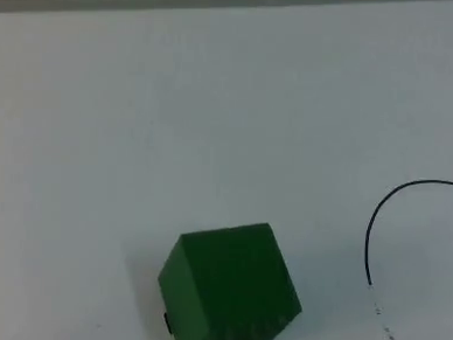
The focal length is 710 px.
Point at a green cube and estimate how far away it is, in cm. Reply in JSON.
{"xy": [224, 279], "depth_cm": 33.5}
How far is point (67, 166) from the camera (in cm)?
40.6
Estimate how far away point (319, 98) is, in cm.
49.4
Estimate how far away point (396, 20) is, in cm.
56.7
